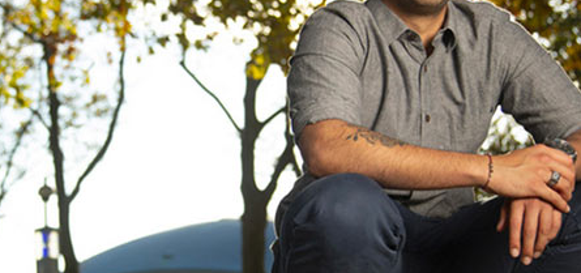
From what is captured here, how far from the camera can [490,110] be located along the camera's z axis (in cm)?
272

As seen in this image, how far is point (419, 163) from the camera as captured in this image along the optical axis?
7.47 feet

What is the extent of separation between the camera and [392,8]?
2711 mm

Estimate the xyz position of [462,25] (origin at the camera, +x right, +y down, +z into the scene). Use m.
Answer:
(0.42, -0.27, 2.72)

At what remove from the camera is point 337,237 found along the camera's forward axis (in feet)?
6.85

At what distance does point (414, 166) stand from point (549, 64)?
2.19ft

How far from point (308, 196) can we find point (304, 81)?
373 millimetres

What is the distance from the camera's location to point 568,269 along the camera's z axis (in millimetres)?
2370

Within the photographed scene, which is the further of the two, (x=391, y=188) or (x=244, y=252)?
(x=244, y=252)

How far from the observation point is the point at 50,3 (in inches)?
512

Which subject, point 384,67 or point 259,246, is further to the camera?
point 259,246

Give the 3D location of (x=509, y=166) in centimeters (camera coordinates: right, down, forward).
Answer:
(45, 6, 226)

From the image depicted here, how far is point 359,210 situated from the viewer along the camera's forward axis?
6.87 feet

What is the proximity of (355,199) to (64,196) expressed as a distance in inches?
978

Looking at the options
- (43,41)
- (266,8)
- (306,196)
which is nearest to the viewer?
(306,196)

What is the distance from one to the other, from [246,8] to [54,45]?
11996mm

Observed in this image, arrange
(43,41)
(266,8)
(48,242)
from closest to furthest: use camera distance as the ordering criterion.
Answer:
(266,8) → (48,242) → (43,41)

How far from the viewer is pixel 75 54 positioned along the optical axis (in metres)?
20.4

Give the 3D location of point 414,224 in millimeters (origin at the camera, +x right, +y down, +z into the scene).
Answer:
(274, 193, 2441)

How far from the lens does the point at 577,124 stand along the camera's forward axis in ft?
8.59

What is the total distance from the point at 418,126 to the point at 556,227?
1.49 feet

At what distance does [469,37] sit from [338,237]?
84 centimetres
